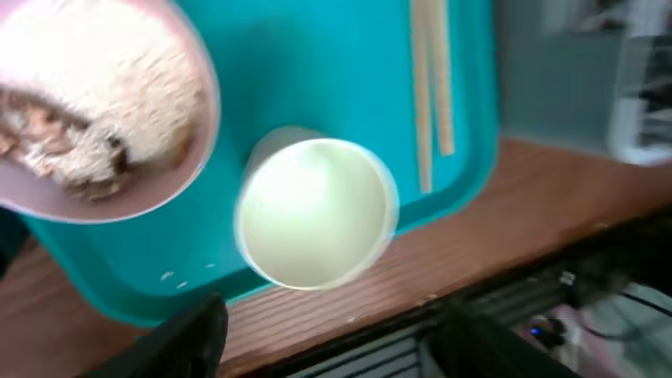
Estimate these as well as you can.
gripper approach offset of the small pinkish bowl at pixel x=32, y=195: 73 mm
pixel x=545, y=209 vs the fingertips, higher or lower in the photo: higher
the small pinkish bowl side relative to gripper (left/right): left
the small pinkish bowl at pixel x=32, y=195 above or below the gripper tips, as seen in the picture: above
